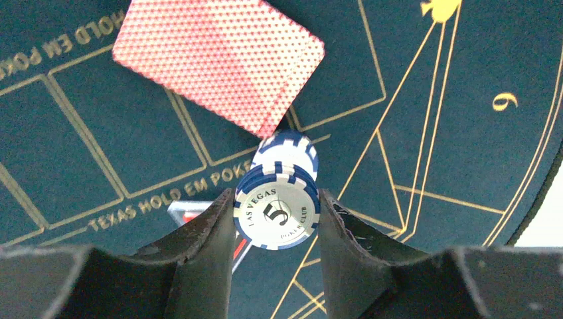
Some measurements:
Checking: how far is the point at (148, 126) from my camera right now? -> 18.1 cm.
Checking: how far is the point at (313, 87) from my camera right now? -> 17.9 cm.
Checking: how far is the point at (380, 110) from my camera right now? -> 18.6 cm.
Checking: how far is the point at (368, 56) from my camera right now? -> 17.5 cm.
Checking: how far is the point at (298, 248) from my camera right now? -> 21.8 cm.
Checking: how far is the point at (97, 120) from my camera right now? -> 17.8 cm.
